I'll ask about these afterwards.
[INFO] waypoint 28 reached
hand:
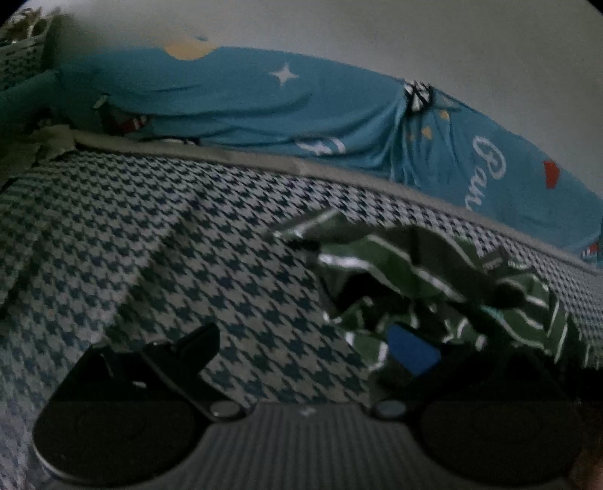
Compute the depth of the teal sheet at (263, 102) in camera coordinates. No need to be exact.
approximately 0.37m
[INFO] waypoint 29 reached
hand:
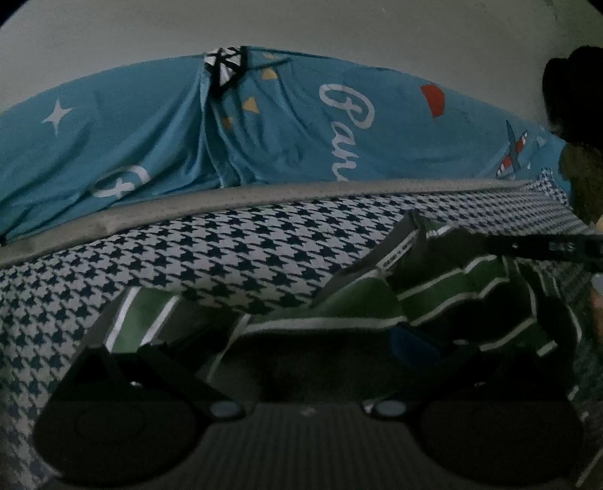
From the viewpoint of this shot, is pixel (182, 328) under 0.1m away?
no
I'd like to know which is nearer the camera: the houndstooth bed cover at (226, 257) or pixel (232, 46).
the houndstooth bed cover at (226, 257)
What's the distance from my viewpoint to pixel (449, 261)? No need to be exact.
approximately 0.26m
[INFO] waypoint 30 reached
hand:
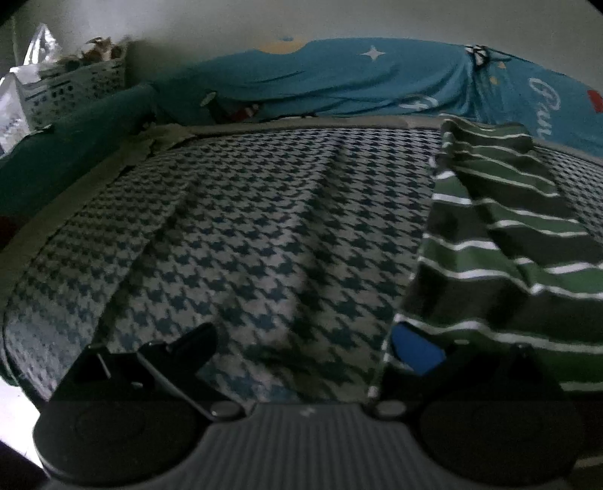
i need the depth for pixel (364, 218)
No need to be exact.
approximately 0.25m
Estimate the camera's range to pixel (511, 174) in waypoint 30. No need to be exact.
approximately 0.24m
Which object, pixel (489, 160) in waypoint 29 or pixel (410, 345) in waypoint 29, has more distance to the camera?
pixel (489, 160) in waypoint 29
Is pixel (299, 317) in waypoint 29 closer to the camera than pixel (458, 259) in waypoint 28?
yes
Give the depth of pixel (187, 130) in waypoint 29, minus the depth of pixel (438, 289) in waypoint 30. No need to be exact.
0.09m
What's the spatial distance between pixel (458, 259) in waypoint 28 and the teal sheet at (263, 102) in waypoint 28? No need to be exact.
approximately 0.33m
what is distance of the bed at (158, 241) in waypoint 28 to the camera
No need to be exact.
approximately 0.25m
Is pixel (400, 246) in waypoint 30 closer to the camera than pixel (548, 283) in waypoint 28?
yes
